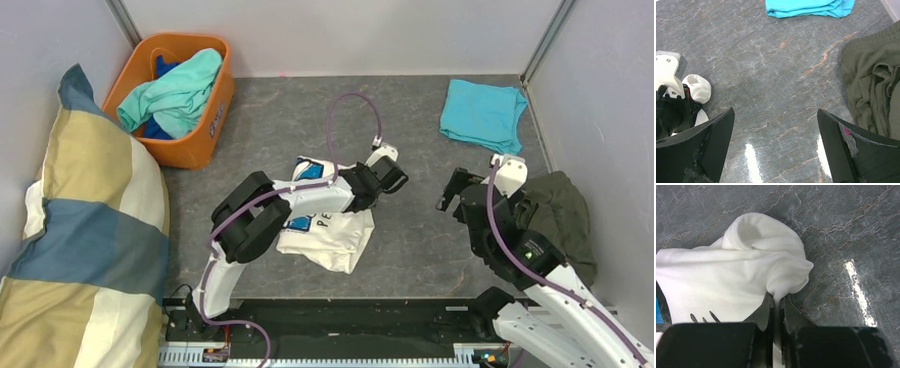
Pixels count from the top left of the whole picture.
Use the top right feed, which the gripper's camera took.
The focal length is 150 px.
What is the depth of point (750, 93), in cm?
36.8
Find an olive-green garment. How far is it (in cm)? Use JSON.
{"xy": [873, 87], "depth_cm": 28.0}
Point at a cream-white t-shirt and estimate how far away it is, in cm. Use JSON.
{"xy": [697, 89], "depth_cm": 35.9}
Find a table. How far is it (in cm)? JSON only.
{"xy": [770, 68], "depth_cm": 37.7}
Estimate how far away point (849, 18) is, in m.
0.38
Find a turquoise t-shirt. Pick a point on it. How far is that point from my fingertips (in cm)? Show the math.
Where the fingertips would meet: at (775, 112), depth ≈ 14.9 cm
Turquoise t-shirt: at (808, 7), depth ≈ 38.4 cm
Forward = object depth - fingertip depth = 38.4 - 14.9 = 23.5 cm
Right of the fingertips ≈ 8.3 cm
Down from the fingertips ≈ -23.9 cm
Straight-line distance = √(forward² + right² + down²) = √(23.5² + 8.3² + (-23.9)²) = 34.5 cm
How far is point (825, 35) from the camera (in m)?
0.38
